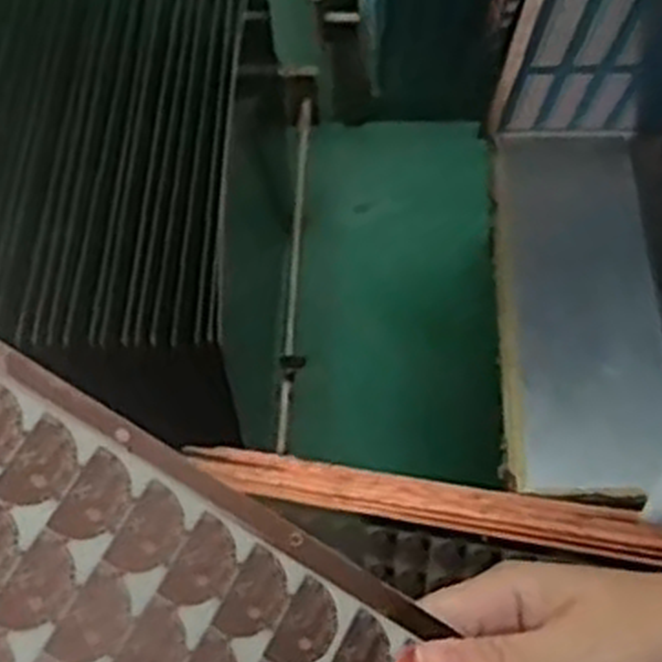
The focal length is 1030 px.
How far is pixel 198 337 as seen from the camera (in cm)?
79.4

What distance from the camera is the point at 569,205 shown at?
2.364 feet

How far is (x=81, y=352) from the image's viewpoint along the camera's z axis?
786 millimetres

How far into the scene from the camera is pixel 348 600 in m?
0.340

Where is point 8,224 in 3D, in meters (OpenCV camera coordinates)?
(-0.270, -0.087, 0.886)

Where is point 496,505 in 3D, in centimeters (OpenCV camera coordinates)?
(9.2, 9.8, 56.8)

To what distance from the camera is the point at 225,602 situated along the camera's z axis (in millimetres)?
326

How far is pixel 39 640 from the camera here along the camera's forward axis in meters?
0.304

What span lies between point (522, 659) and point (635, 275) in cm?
41.4

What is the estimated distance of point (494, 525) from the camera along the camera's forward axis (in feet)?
1.869

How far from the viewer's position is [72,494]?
32.4 cm

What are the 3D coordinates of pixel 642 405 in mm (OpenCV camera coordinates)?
(194, 47, 637)

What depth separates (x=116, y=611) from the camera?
31.4cm
